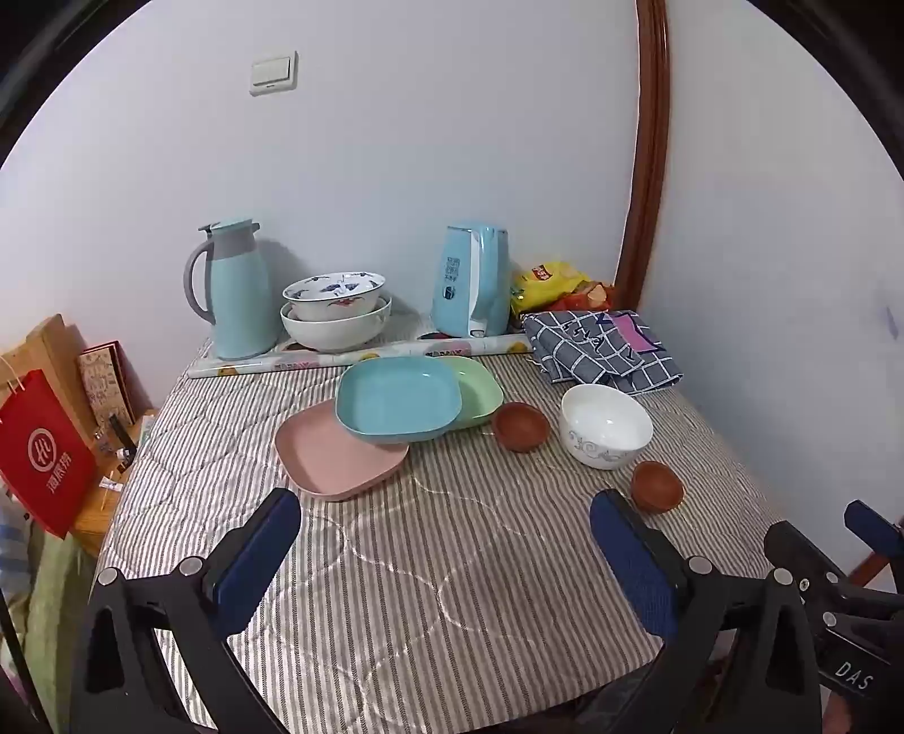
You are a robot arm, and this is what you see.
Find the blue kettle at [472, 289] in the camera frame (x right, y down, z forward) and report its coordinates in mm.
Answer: (43, -170, 554)
